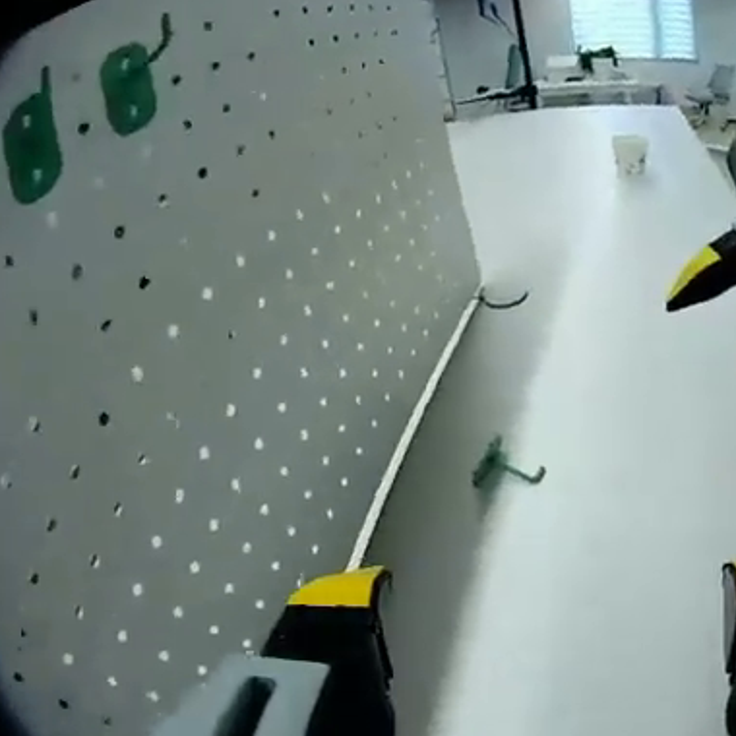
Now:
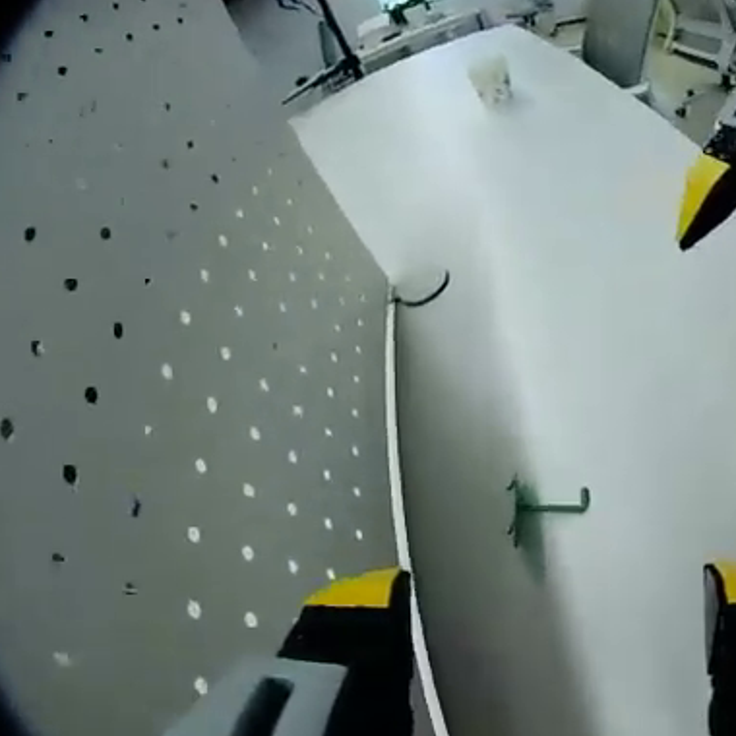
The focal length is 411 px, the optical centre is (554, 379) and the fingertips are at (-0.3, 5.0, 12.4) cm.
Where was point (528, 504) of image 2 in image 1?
[499, 462]
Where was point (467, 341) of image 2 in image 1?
[516, 346]
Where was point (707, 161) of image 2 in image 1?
[707, 251]
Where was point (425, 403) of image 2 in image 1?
[464, 378]
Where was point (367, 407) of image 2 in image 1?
[412, 373]
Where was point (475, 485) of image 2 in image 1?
[469, 436]
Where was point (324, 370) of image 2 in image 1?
[390, 336]
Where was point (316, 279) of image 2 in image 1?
[415, 269]
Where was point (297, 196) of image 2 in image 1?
[426, 199]
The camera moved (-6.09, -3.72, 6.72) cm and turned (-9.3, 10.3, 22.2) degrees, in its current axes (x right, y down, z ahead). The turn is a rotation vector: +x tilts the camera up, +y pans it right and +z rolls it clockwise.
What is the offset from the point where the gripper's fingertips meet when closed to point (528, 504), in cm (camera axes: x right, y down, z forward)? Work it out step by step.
Match in image 1: (499, 462)
Lens distortion: small
Corrected for the turn = (499, 462) rotated by (9.3, -10.3, -22.2) degrees = (449, 426)
Shift in x = 449 - 528 = -79 px
Pixels from centre = 449 - 554 = -105 px
Depth = (focal length * move right - pixels from centre * move ahead) / shift = (411 * (-6.09) - (-105) * 6.72) / (-79) = (-2502.99 - (-705.6)) / (-79) = -1797.39 / (-79) = 22.8 cm
Right of the camera ≈ -1.5 cm
Down from the camera ≈ 7.2 cm
From the fingertips = (right, down, depth) - fingertips = (-1.5, 7.2, 22.8) - (-0.3, 5.0, 12.4) = (-1.2, 2.2, 10.4) cm
Between the fingers? no
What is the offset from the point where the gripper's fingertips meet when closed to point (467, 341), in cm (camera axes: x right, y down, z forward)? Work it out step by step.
Match in image 1: (516, 346)
Lens distortion: small
Corrected for the turn = (516, 346) rotated by (9.3, -10.3, -22.2) degrees = (416, 309)
Shift in x = 416 - 467 = -51 px
Pixels from centre = 416 - 554 = -138 px
Depth = (focal length * move right - pixels from centre * move ahead) / shift = (411 * (-6.09) - (-138) * 6.72) / (-51) = (-2502.99 - (-927.36)) / (-51) = -1575.63 / (-51) = 30.9 cm
Right of the camera = (x - centre x) * depth / focal length = (467 - 554) * 30.9 / 411 = -6.5 cm
Down from the camera = (y - centre y) * depth / focal length = (341 - 379) * 30.9 / 411 = -2.9 cm
From the fingertips = (right, down, depth) - fingertips = (-6.5, -2.9, 30.9) - (-0.3, 5.0, 12.4) = (-6.2, -7.9, 18.5) cm
Between the fingers? no
